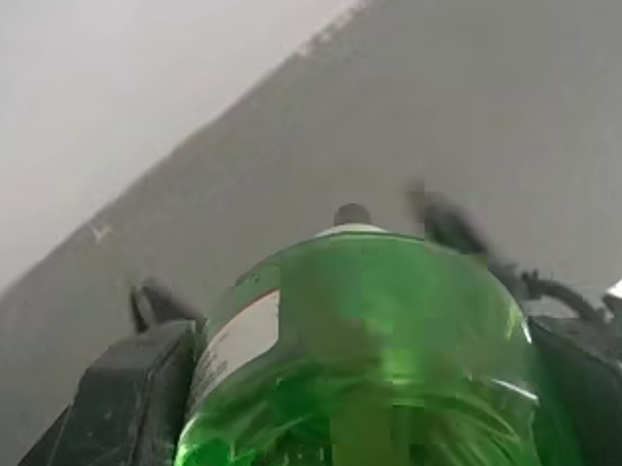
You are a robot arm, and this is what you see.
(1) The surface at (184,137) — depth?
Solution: 27.5 inches
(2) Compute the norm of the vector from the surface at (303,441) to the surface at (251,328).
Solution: 0.6 inches
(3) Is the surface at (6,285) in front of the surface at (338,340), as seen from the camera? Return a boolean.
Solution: False
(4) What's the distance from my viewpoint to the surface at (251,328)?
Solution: 3.4 inches
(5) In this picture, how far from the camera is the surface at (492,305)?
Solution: 3.6 inches
